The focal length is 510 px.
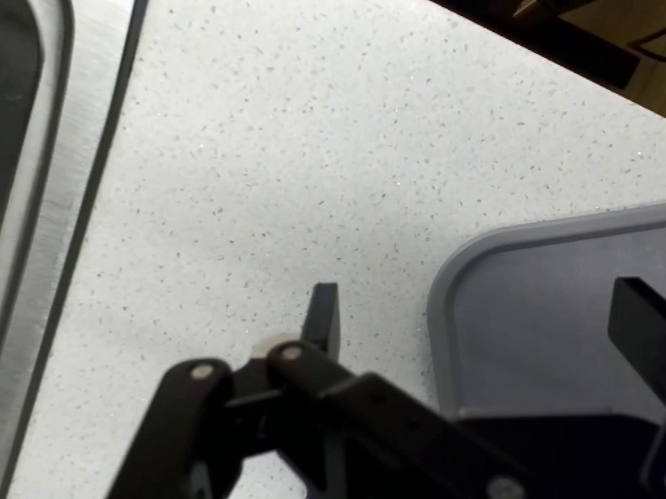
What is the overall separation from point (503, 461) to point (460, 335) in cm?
28.5

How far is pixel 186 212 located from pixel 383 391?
26.9cm

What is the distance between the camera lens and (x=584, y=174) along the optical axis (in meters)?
0.31

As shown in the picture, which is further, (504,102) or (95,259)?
(95,259)

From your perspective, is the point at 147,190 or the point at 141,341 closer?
the point at 147,190

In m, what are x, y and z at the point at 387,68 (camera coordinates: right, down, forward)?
(0.033, -0.109, 0.303)

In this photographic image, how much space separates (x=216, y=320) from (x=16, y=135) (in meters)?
0.17

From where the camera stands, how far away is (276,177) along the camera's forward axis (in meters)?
0.33

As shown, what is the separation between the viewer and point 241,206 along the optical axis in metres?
0.33

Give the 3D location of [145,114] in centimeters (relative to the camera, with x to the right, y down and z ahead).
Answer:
(-11.3, -8.2, 31.9)

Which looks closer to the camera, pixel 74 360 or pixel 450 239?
pixel 450 239

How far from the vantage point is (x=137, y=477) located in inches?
3.19

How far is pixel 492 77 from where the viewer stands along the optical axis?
0.30 metres

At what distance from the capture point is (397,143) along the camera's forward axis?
31.4 cm

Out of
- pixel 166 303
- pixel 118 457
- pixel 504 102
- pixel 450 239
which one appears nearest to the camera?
pixel 504 102

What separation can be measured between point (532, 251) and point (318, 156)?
154 millimetres

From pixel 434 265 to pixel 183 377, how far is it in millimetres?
249

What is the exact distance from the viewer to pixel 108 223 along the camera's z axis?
0.34 metres

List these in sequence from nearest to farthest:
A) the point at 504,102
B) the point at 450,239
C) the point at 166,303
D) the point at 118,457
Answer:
the point at 504,102 < the point at 450,239 < the point at 166,303 < the point at 118,457

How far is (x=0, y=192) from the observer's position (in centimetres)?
34.4

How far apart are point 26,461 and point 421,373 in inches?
11.65

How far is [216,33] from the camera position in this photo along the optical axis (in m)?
0.30

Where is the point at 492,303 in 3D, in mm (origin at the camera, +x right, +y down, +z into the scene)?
(109, 37, 339)
